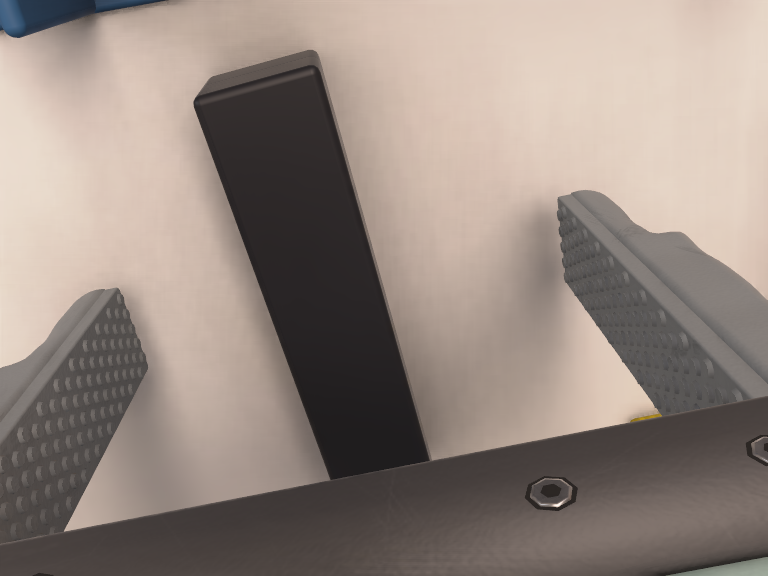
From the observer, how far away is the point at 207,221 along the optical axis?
193mm

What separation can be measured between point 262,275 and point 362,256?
2.4 cm

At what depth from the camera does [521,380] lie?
0.224m

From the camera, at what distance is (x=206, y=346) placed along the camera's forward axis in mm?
209

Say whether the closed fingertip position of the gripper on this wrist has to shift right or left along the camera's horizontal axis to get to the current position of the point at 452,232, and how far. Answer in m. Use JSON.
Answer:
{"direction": "right", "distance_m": 0.029}

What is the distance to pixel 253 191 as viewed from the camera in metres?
0.162

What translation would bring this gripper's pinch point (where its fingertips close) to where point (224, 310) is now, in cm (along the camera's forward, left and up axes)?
(1.9, 3.5, -0.7)

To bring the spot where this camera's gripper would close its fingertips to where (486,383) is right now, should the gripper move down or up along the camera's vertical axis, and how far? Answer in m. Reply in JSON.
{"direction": "down", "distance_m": 0.030}

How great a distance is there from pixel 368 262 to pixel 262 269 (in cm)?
2.5

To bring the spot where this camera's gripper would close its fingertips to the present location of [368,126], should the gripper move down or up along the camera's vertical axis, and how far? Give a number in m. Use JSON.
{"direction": "up", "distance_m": 0.040}

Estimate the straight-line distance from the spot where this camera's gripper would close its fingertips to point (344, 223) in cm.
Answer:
2.3

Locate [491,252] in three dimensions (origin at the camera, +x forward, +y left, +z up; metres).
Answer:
(0.204, -0.030, 0.010)

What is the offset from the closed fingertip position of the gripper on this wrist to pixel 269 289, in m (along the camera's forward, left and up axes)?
(-0.013, 0.017, -0.001)

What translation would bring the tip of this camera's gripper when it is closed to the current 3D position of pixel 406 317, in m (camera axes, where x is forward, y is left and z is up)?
(0.025, -0.016, -0.009)

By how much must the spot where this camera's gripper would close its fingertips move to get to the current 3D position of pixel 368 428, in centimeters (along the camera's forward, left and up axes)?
(0.7, -0.6, -3.8)

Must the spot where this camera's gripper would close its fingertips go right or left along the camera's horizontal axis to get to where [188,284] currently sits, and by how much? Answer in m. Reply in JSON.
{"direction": "left", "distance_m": 0.044}

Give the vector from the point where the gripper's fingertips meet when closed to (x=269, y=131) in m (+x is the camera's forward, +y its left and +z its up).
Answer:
(-0.029, 0.015, 0.033)

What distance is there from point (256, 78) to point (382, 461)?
105mm

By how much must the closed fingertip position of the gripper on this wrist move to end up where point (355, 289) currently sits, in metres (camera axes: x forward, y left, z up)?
(-0.011, -0.003, -0.001)

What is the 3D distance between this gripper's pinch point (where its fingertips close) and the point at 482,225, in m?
0.043
